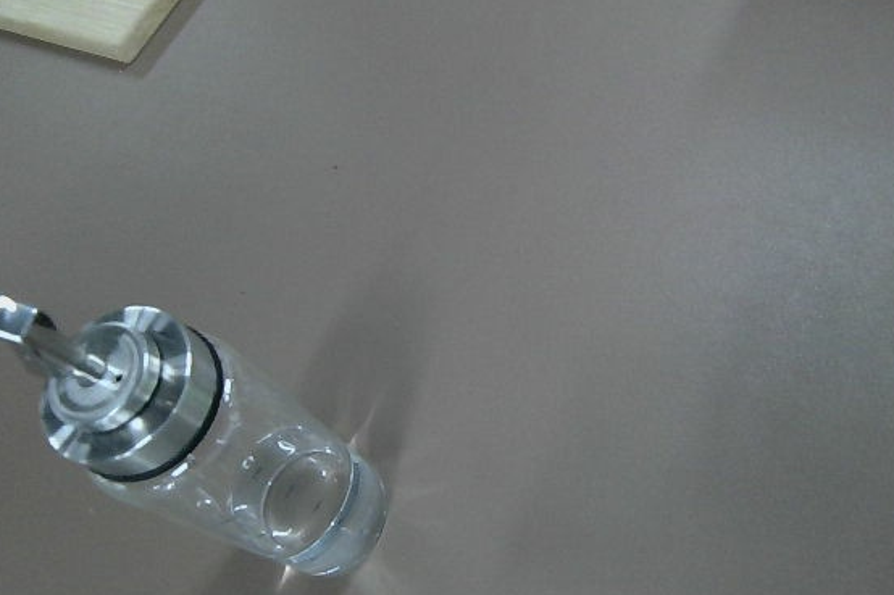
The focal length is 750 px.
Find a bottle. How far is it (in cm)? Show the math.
Position in the image: (176, 428)
Endpoints: (128, 502), (211, 336)
Apparent size = sqrt((211 - 128)**2 + (502 - 336)**2) = 186 px
Physical size ~ 5.8 cm
Depth = focal length * physical size / apparent size = 750 * 5.8 / 186 = 23.4 cm
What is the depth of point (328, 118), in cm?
47.6
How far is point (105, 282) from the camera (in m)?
0.459
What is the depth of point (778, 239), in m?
0.378
